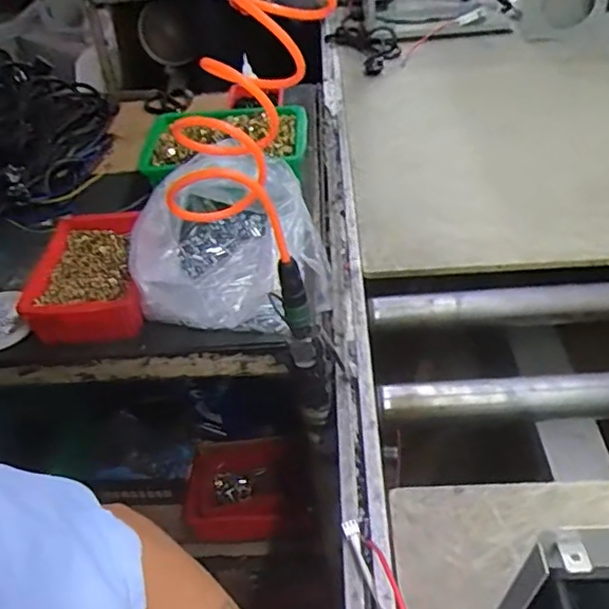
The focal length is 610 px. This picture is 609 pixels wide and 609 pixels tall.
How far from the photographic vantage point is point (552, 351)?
3.045ft

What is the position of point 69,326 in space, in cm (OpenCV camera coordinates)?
(-27.0, 2.5, 70.3)

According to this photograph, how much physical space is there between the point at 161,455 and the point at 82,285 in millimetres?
383

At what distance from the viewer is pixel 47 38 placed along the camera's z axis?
2160mm

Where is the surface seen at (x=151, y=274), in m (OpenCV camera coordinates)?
(-0.168, -0.033, 0.673)

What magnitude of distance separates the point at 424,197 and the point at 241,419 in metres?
0.468

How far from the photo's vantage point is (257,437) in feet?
3.283

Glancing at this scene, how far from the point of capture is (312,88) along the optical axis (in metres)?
1.206

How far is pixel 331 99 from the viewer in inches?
47.61

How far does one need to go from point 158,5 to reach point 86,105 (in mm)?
771

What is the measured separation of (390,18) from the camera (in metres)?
1.478

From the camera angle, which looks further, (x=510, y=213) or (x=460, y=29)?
(x=460, y=29)

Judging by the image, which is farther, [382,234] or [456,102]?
[456,102]

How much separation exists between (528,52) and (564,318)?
2.724 feet

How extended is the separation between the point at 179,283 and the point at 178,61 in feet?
4.891

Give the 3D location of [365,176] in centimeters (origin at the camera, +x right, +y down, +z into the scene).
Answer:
(9.8, -20.7, 98.8)

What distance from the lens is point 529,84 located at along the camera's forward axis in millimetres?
1195

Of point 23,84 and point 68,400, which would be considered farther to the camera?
point 23,84

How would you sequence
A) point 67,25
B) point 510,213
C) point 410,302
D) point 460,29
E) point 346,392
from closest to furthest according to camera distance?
point 346,392, point 410,302, point 510,213, point 460,29, point 67,25

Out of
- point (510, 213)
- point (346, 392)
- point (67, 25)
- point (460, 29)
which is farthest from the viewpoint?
point (67, 25)

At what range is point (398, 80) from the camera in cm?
128.3

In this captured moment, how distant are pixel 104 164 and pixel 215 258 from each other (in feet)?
1.027

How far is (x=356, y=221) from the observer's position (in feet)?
2.953
